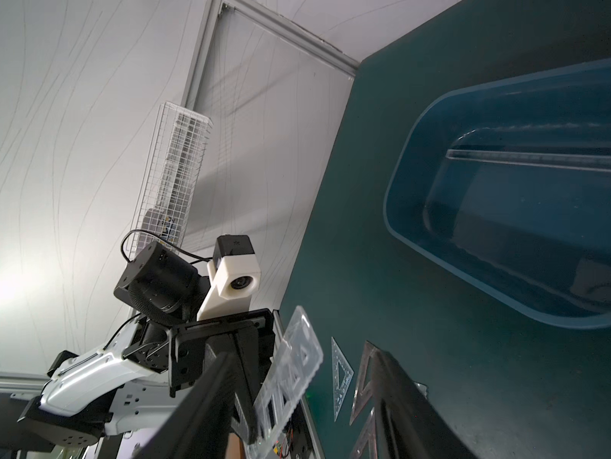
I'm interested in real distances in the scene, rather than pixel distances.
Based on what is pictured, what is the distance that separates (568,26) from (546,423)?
34.6cm

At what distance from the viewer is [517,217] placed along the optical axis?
0.863ft

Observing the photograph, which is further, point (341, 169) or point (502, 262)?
point (341, 169)

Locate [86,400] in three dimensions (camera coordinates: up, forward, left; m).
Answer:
(-0.233, 0.366, 0.323)

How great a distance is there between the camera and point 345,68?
69.5 centimetres

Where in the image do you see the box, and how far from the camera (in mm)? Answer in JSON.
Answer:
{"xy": [417, 159], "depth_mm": 340}

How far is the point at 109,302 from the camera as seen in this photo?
25.25 inches

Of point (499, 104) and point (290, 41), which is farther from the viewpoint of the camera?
point (290, 41)

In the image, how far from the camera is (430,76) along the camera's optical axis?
1.420 ft

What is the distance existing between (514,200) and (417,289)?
142mm

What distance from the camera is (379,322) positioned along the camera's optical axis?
1.278 feet

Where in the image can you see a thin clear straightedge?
(557,159)

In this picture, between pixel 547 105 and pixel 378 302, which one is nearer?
pixel 547 105

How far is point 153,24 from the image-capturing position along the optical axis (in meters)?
0.554

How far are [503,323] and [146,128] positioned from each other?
0.726 m

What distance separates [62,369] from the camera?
0.368 meters

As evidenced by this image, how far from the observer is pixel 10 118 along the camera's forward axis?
0.508 meters

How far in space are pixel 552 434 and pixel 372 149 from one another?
45.0 cm

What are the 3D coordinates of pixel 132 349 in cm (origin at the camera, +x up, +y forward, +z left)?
(-14.0, 31.4, 21.7)
